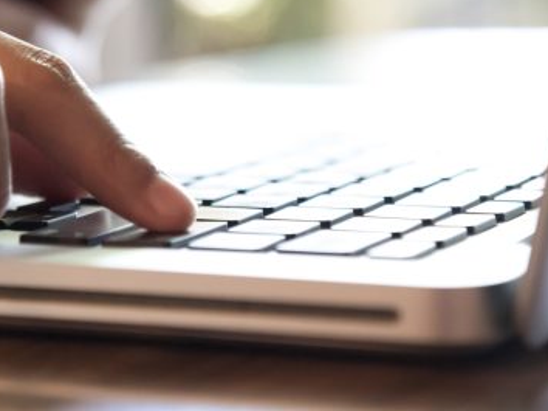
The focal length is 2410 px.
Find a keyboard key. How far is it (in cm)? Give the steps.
Position in the image: (163, 236)
Edge pixels: (104, 242), (226, 225)
Size in pixels = sqrt((226 - 104)^2 + (242 - 225)^2) = 123 px
Real size: about 2.7 cm
Distance = focal length * real size / size in pixels = 2410 * 2.7 / 123 = 52.9 cm
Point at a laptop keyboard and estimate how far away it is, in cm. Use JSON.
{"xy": [299, 210], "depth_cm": 53.9}
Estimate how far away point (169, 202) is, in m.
0.525
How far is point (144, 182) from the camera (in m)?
0.527
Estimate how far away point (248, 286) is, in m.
0.485
